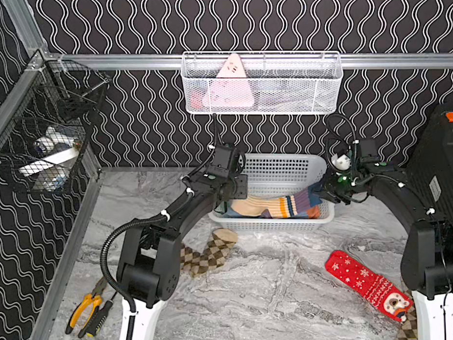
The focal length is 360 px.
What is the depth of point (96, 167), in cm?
123.9
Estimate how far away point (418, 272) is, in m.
0.626
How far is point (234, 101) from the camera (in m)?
0.903
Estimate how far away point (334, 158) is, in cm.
100.5
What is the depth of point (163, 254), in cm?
59.6
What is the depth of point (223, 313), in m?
0.916
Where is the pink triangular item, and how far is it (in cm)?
(231, 88), 87.8 cm
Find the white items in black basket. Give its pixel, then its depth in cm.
(51, 167), 74.4 cm
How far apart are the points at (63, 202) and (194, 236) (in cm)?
40.7
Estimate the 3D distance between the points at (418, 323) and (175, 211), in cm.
49.2
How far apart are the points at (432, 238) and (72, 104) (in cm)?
91.1
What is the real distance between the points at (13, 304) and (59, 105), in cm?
50.8
